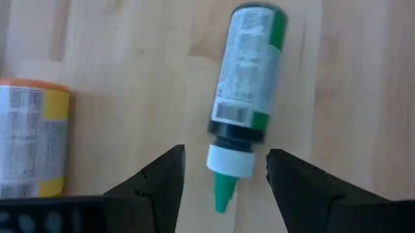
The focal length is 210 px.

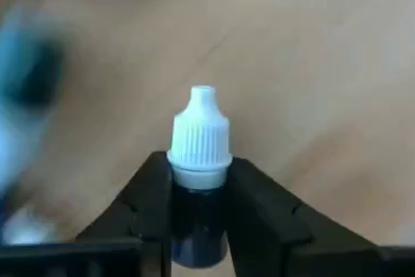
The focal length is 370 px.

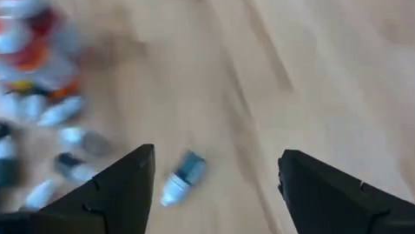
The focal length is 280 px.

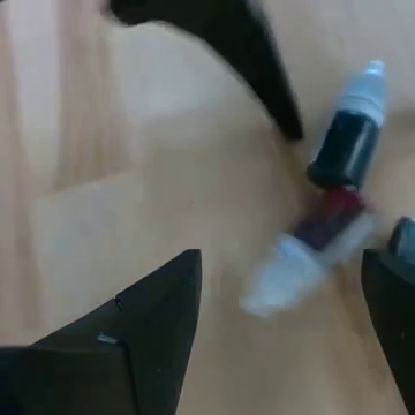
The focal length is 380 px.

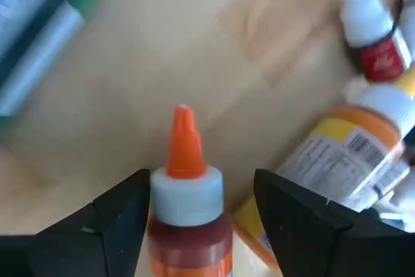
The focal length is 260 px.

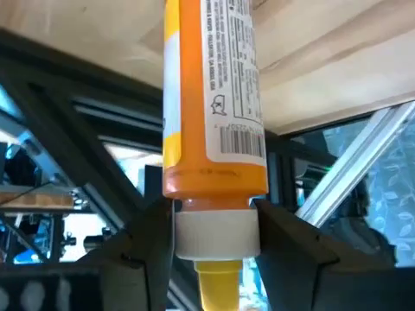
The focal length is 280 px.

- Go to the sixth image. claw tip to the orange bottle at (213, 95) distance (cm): 4
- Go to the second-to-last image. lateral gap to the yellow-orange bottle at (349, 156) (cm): 6 to the right
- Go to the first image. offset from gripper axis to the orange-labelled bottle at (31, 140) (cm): 12 to the left / 0 up
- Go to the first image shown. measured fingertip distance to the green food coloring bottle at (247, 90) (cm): 4
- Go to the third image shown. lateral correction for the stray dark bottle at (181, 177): left
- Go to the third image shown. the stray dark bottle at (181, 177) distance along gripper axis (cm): 10
